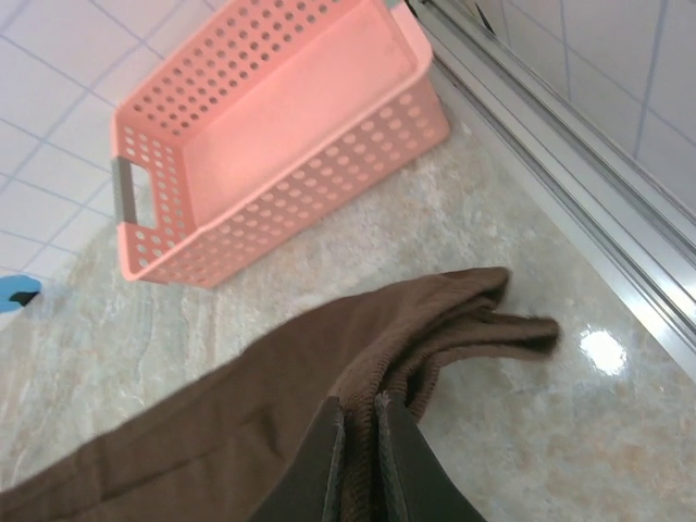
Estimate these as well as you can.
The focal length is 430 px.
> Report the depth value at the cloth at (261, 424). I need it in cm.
33.0 cm
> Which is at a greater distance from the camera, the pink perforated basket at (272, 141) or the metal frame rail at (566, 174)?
the pink perforated basket
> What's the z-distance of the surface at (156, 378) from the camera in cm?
42.2 cm
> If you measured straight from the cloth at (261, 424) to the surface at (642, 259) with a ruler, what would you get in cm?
28.4 cm
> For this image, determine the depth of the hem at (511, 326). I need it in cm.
25.5 cm
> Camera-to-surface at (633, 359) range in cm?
23.6 cm
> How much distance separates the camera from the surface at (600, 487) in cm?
22.8 cm
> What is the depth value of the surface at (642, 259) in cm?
24.7 cm
